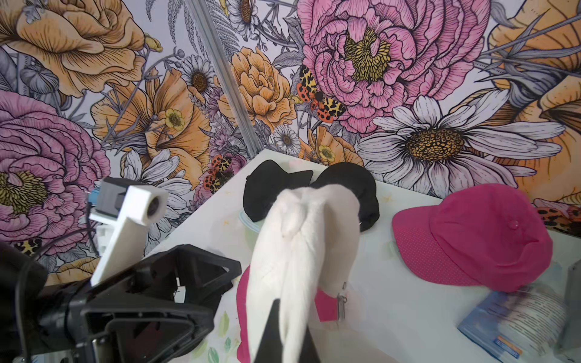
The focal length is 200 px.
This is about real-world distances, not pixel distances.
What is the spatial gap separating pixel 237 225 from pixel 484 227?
54.4 centimetres

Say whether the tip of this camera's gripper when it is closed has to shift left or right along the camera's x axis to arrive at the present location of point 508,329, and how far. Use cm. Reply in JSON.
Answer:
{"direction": "right", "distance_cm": 31.8}

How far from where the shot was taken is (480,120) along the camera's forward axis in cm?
35.7

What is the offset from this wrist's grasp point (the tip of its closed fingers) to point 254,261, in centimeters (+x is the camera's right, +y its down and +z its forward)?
(-1.9, -1.2, 2.4)

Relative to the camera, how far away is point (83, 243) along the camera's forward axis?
0.529 m

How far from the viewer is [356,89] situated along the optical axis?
17.92 inches

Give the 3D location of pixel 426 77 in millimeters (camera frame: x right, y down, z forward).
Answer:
(256, -189, 366)

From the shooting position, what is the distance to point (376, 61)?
399 millimetres

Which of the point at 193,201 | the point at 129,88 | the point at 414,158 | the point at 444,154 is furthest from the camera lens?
the point at 193,201

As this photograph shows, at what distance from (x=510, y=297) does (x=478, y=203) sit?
15.3cm

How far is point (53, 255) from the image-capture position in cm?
49.4

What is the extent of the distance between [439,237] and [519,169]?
0.180 m

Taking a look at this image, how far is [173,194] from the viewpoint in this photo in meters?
0.663

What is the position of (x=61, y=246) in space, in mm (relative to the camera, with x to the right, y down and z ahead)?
(-553, 130, 501)

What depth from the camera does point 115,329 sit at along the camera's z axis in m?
0.140

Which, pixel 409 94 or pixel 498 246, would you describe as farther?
pixel 409 94

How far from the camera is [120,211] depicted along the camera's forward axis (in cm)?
18.3

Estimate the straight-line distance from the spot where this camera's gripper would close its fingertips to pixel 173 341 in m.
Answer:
0.110

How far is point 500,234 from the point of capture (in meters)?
0.337

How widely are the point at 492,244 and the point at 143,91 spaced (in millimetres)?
811

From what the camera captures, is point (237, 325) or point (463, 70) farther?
point (237, 325)

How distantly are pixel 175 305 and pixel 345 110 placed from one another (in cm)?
49.7

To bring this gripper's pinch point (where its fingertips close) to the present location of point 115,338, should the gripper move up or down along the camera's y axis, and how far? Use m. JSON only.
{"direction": "down", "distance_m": 0.046}

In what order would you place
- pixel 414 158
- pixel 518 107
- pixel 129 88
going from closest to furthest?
pixel 518 107 < pixel 414 158 < pixel 129 88

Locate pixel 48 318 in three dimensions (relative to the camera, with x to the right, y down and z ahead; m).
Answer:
(-0.189, 0.096, 0.161)

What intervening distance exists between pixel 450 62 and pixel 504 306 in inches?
14.61

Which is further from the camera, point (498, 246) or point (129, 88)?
point (129, 88)
